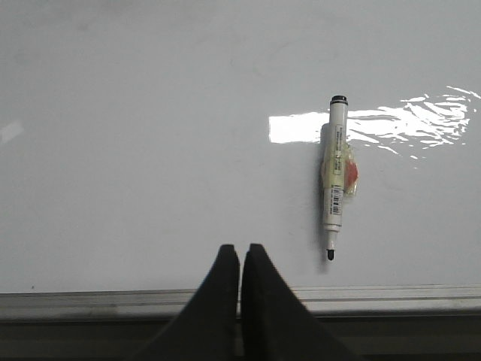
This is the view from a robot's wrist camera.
Prompt: How long is the marker from one end to the other? A rough figure will do.
Response: 0.14 m

Prompt: What's the distance from my viewpoint to the marker? A rough figure will do.
Response: 0.33 m

